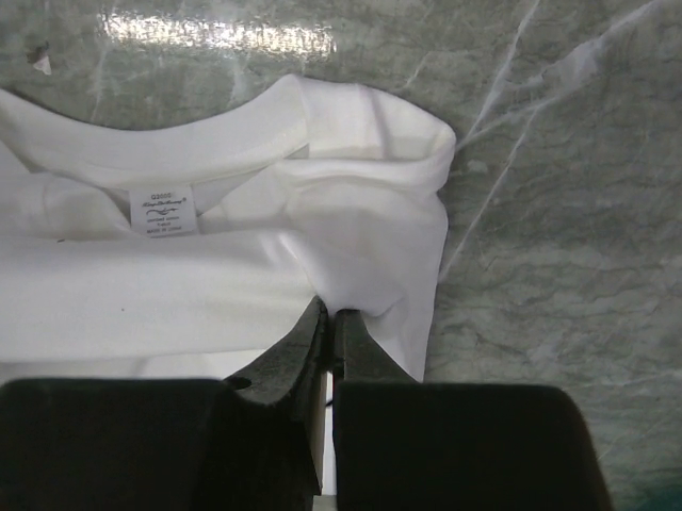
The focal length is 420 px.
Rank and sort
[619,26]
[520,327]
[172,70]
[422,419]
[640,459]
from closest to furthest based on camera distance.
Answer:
[422,419]
[619,26]
[172,70]
[520,327]
[640,459]

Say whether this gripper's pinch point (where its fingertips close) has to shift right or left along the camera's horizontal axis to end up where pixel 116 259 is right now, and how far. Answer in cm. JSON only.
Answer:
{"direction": "left", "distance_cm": 8.1}

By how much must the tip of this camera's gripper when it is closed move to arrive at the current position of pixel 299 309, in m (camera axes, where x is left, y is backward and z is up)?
(0.012, 0.001, -0.001)

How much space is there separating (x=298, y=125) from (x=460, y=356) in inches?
5.70

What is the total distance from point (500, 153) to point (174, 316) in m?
0.148

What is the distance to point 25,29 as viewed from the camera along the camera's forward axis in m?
0.184

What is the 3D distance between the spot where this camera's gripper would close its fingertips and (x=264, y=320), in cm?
2.6

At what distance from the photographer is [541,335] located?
214 millimetres

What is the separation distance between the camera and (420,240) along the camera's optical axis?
0.601 feet

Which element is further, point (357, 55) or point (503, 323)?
point (503, 323)

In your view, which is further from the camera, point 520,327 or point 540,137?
point 520,327

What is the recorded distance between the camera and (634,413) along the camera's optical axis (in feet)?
0.743

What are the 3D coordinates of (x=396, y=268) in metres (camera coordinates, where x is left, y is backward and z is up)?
(-0.021, -0.182, -0.007)

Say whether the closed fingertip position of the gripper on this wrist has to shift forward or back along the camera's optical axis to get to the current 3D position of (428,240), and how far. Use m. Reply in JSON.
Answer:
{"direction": "forward", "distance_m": 0.035}

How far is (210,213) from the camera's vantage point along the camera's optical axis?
206mm

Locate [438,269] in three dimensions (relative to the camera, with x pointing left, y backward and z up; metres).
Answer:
(-0.043, -0.203, -0.008)

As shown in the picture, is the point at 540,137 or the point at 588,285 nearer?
the point at 540,137

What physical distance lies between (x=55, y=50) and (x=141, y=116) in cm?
4.5

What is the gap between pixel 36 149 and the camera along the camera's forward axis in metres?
0.206

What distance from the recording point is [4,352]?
0.162 meters

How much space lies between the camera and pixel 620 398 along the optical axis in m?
0.224

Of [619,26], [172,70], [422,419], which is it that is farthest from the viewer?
[172,70]

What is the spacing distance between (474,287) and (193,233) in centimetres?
14.2

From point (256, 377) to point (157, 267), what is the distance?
0.092 m

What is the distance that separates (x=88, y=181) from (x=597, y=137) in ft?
0.773

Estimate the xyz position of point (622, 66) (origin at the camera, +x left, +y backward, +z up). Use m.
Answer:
(-0.107, -0.163, 0.073)

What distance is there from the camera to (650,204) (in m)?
0.182
